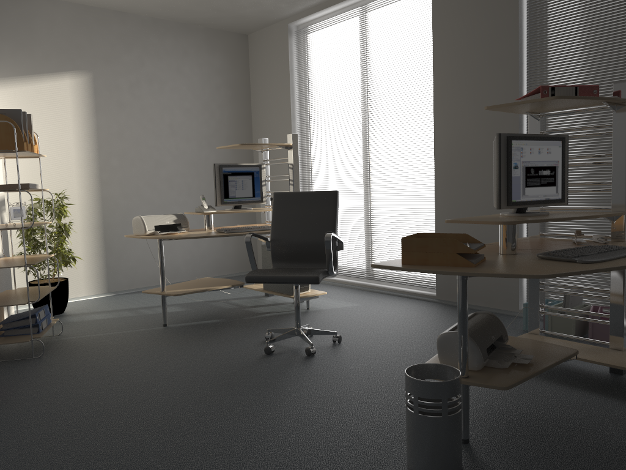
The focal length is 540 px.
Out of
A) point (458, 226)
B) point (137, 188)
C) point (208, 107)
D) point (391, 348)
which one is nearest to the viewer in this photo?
point (391, 348)

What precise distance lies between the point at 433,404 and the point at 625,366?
52.6 inches

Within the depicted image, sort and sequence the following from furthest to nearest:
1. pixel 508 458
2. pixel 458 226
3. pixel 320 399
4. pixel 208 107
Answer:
pixel 208 107 → pixel 458 226 → pixel 320 399 → pixel 508 458

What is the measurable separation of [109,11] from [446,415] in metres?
5.42

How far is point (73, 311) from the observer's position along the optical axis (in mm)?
5054

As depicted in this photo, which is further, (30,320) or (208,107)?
(208,107)

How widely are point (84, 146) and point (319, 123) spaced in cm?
248

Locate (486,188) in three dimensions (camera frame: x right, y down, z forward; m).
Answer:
(1.42, -0.38, 4.43)

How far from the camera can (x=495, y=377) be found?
221cm

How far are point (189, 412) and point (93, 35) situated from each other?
14.5 feet

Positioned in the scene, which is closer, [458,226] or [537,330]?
[537,330]

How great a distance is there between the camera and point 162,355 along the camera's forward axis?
3.60 metres

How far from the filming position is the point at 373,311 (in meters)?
4.64

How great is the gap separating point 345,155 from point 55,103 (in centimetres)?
297

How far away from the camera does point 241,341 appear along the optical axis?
152 inches

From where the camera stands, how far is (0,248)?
423 cm

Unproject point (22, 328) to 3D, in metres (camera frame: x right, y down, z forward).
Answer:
(-1.99, 0.65, 3.73)

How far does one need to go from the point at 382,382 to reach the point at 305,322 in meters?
1.43

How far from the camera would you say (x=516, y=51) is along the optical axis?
163 inches

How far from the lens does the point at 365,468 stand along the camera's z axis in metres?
2.07

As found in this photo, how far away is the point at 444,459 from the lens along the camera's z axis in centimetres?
197

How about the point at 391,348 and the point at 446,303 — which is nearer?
the point at 391,348

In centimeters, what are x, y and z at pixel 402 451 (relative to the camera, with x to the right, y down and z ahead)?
(36, 88, 220)
